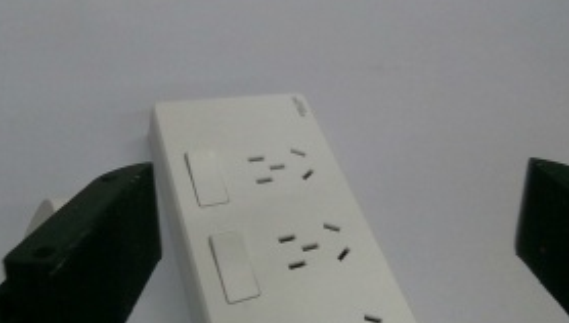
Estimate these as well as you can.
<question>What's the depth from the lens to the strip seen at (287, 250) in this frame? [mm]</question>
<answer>194 millimetres.</answer>
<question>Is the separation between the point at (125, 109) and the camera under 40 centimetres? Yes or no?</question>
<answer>Yes.</answer>
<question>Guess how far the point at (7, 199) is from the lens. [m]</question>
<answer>Maybe 0.198 metres.</answer>
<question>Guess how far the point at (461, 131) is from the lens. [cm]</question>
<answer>The depth is 31.5 centimetres.</answer>
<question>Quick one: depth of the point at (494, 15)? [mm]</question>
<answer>Estimated at 442 millimetres.</answer>
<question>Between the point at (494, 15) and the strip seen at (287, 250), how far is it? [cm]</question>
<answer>About 37.6 centimetres.</answer>
